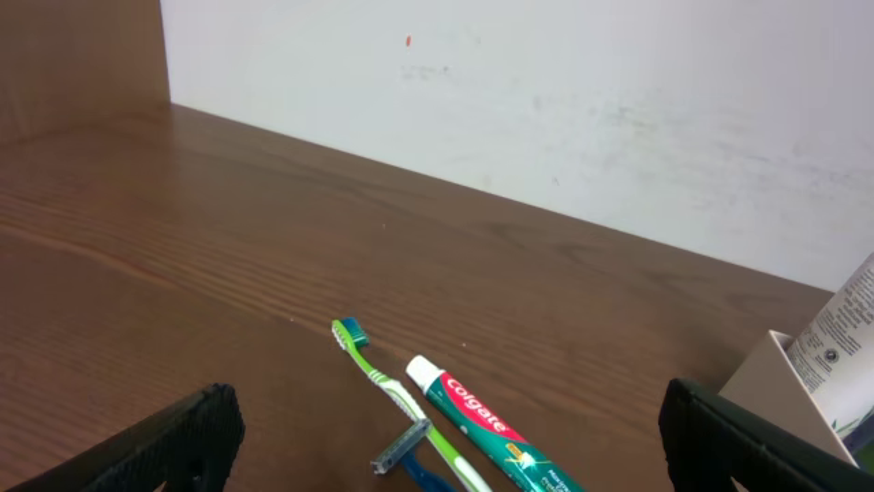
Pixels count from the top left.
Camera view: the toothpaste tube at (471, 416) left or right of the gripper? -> Hmm, right.
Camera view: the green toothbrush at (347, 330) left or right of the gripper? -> Hmm, left.
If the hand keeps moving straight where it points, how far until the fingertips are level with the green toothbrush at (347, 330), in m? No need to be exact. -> 0.20m in the pointing direction.
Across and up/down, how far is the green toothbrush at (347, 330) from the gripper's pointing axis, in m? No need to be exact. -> Shift 0.07m to the left and 0.13m down.
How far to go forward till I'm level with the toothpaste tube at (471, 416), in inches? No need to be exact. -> The toothpaste tube at (471, 416): 5in.
